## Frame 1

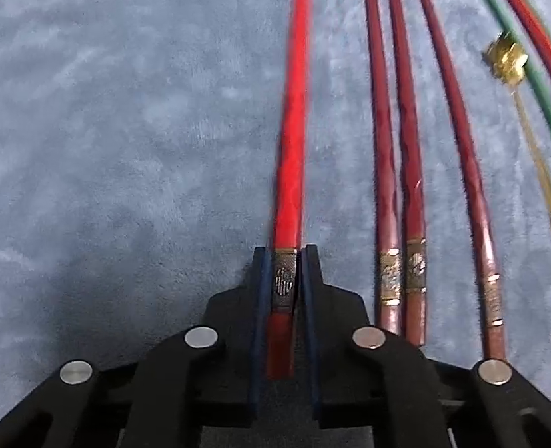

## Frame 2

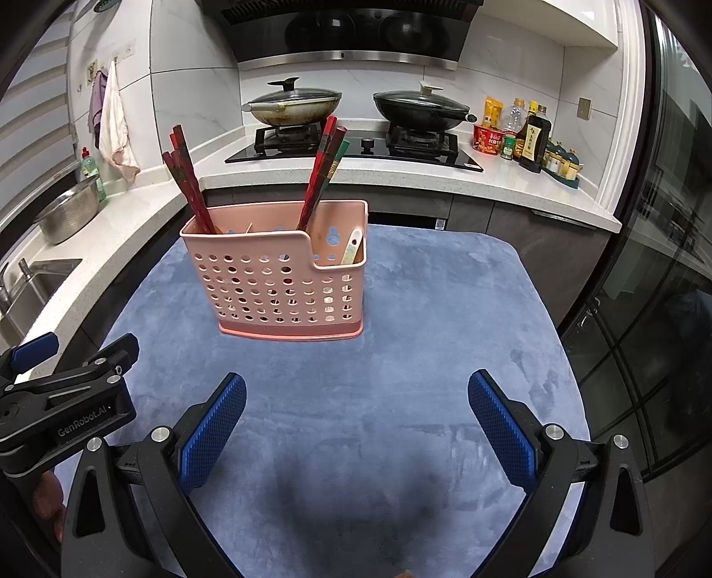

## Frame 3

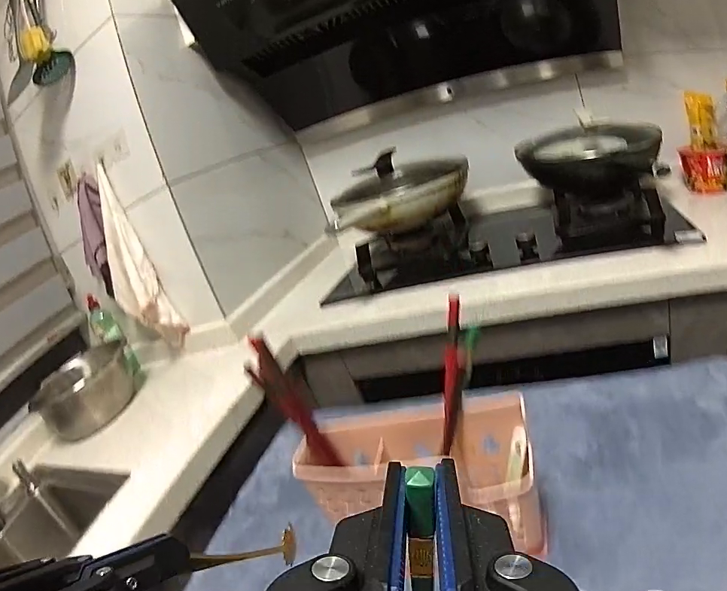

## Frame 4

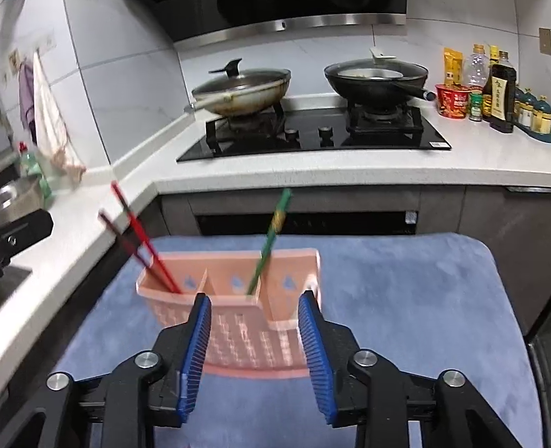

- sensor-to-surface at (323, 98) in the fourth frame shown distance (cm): 109.9
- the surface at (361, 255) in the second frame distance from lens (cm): 27.6
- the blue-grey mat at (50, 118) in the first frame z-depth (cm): 14.4
